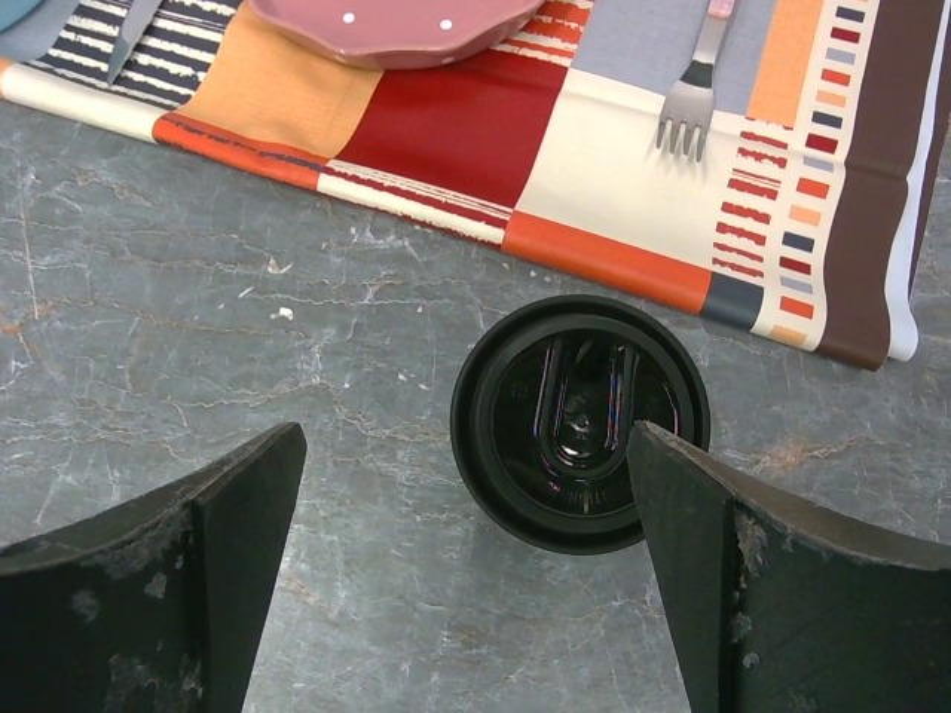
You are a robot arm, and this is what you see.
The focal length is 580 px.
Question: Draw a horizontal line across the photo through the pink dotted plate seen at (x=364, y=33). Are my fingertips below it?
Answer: Yes.

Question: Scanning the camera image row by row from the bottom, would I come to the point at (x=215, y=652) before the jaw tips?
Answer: Yes.

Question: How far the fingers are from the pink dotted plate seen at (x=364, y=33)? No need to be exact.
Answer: 10 in.

